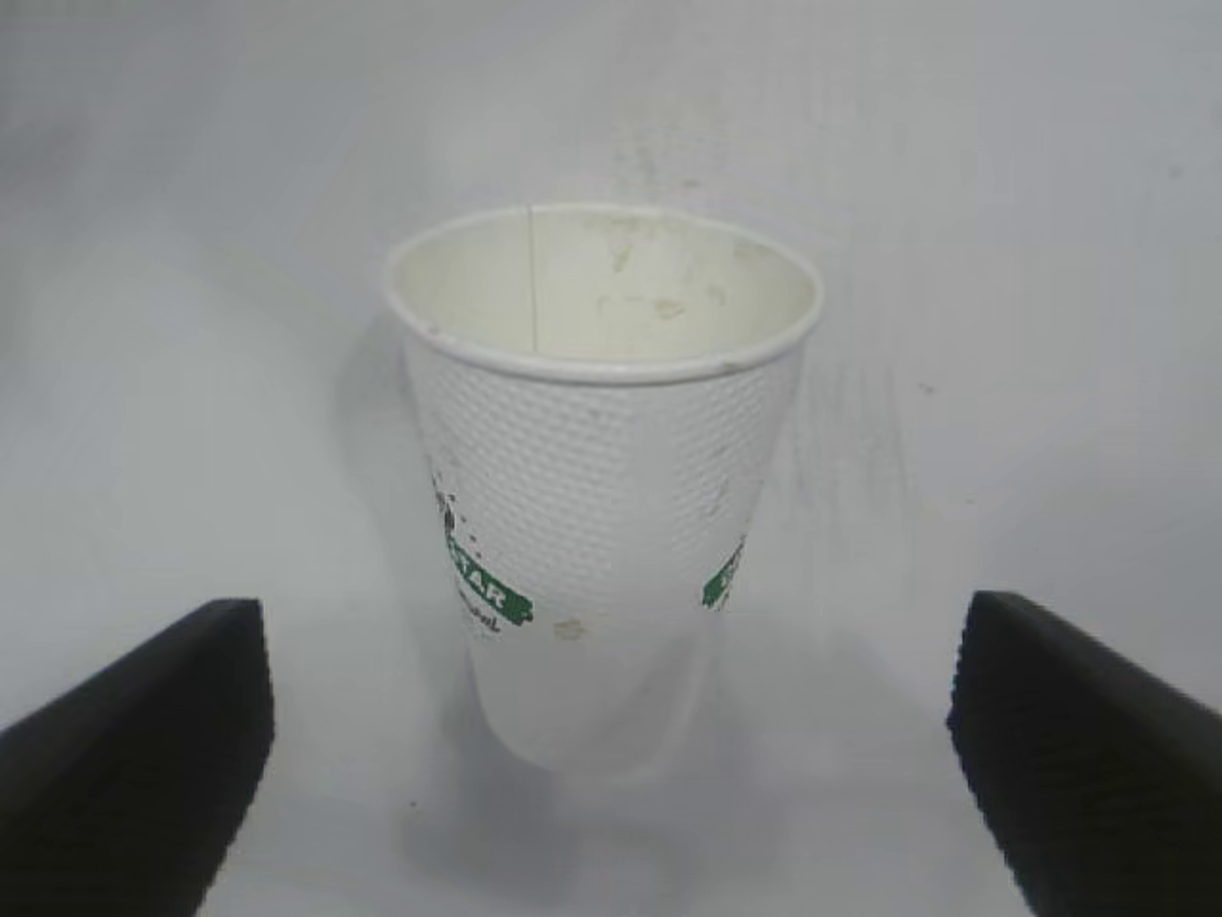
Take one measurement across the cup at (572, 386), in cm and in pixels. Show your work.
True span: about 12.3 cm
Opposite edges: (477, 693), (629, 206)
Span in pixels = sqrt((629 - 477)^2 + (693 - 206)^2) = 510 px
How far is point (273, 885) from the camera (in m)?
0.333
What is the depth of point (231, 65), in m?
0.235
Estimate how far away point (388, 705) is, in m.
0.300
